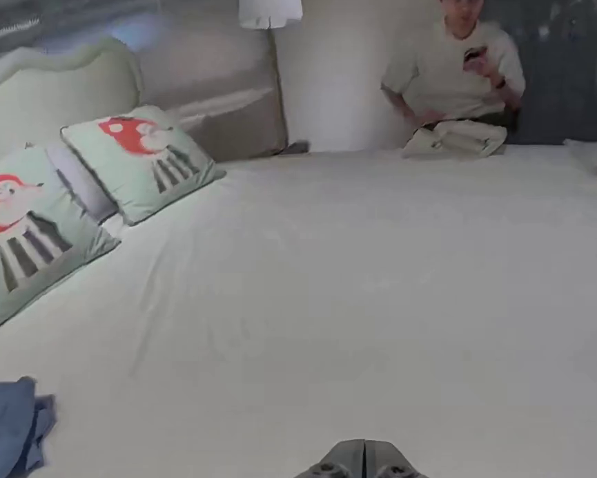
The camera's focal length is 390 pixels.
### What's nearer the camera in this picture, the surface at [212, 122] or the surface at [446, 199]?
The surface at [446, 199].

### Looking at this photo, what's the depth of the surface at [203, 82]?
Approximately 2137 mm.

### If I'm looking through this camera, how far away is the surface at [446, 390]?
Approximately 322 mm.

